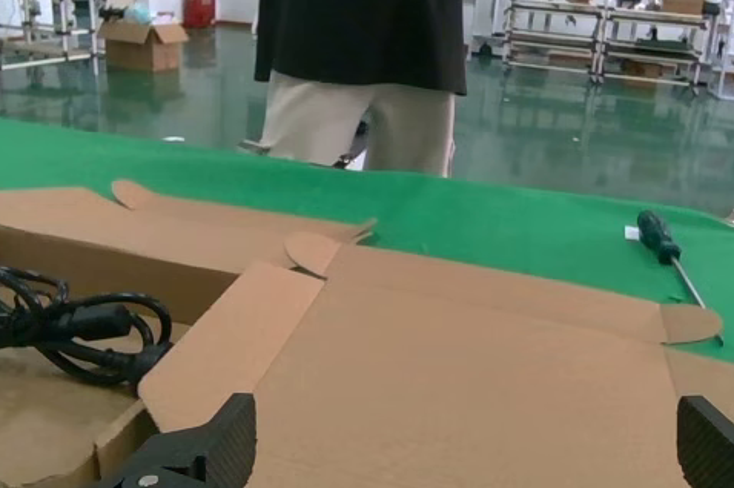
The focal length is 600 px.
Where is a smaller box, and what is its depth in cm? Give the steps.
Location: (679, 2)
Edges: (664, 0), (704, 4)
Apparent size = sqrt((704 - 664)**2 + (4 - 0)**2) = 40 px
True size ~ 36.4 cm
Distance = focal length * true size / apparent size = 600 * 36.4 / 40 = 546.0 cm
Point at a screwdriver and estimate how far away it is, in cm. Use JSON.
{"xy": [654, 232], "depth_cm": 67.7}
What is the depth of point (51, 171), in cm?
73.4
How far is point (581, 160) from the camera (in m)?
3.550
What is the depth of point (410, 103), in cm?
100.9
